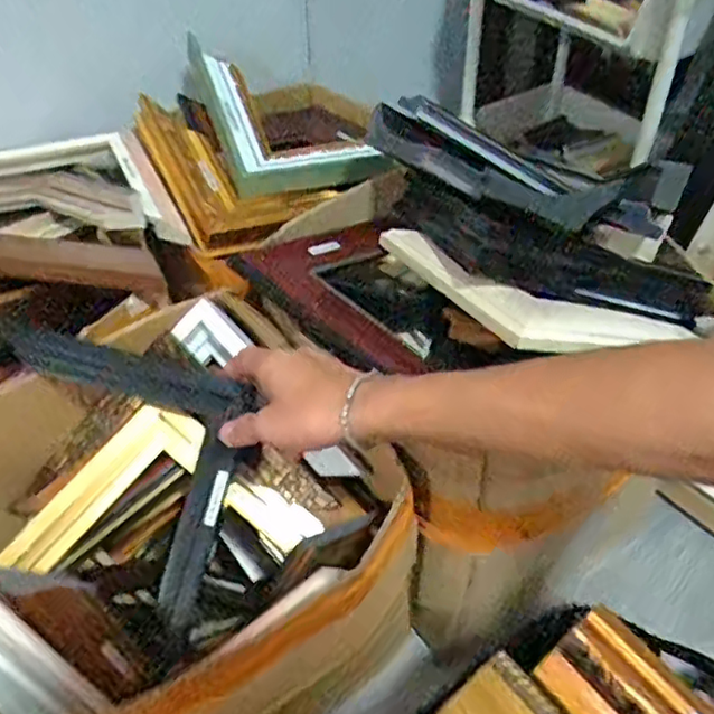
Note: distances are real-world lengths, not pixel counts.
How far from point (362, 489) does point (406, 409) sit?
174mm

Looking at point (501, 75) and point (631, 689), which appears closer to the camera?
point (631, 689)

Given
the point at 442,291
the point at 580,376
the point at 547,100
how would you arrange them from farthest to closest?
the point at 547,100 → the point at 442,291 → the point at 580,376

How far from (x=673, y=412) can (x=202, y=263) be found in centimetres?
43.6

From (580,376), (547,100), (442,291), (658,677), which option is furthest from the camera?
(547,100)

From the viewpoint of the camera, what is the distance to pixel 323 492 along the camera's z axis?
0.553 m

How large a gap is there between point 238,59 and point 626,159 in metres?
0.538

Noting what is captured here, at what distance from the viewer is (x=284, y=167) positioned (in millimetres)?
689

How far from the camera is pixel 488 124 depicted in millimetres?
1194

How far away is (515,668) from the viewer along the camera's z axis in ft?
1.460

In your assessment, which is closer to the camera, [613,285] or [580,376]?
[580,376]

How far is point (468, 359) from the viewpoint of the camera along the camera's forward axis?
1.868 ft

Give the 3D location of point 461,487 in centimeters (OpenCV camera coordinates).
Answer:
(7.5, 9.3, 51.9)

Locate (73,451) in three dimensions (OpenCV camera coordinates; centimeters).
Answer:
(-23.4, 7.8, 60.0)

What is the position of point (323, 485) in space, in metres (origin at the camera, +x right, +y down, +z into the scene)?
(-0.025, 0.098, 0.554)

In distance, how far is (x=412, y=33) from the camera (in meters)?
1.050

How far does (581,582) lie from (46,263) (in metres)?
0.598

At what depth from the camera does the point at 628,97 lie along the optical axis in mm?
1007

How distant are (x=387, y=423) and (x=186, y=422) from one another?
0.704 ft

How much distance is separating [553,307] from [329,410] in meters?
0.197

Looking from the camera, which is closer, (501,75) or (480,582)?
(480,582)

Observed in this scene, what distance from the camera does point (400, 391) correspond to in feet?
1.350

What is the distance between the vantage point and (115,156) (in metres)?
0.728
